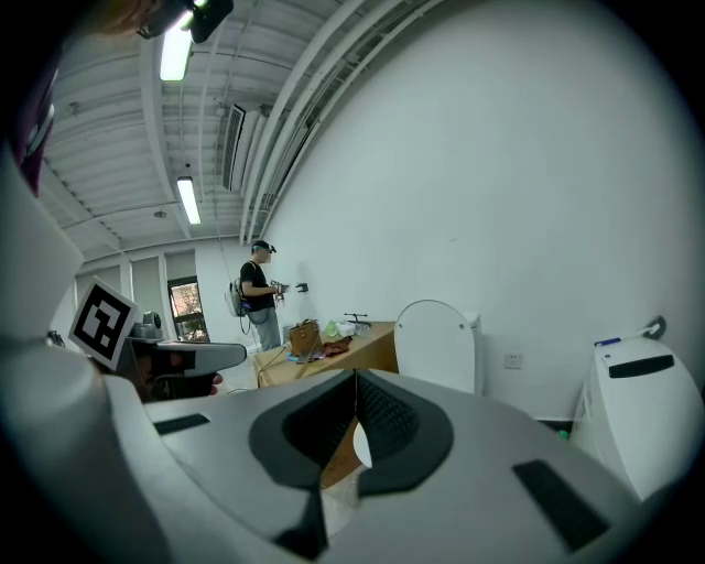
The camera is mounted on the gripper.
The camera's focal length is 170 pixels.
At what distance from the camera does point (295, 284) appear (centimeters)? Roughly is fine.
It's 224 centimeters away.
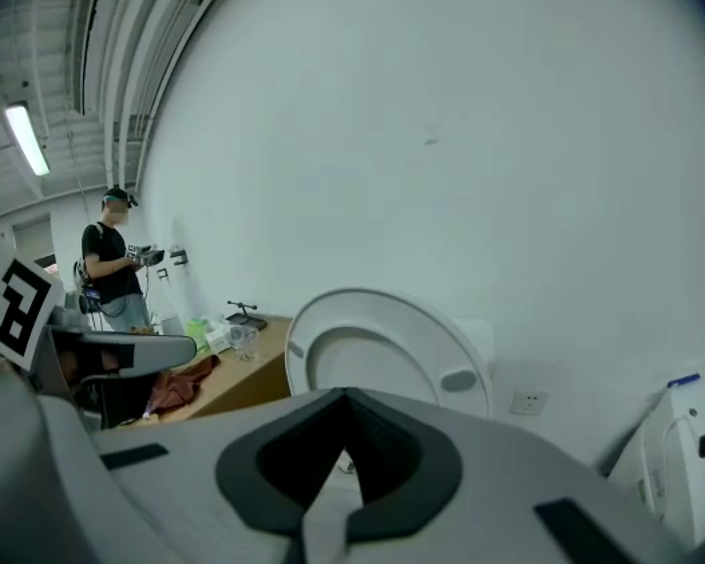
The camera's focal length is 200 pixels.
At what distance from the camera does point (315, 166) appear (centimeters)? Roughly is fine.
It's 49 centimeters away.
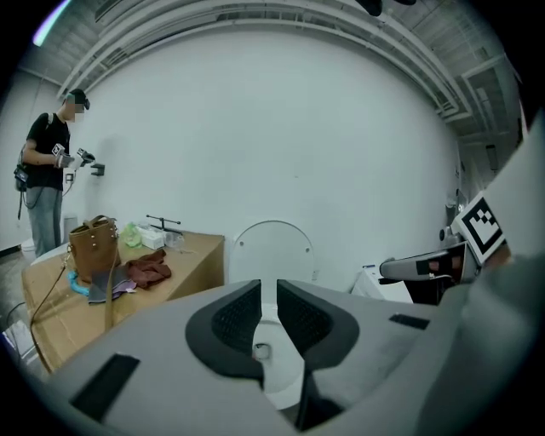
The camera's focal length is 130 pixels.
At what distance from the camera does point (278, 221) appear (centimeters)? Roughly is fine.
It's 52 centimeters away.
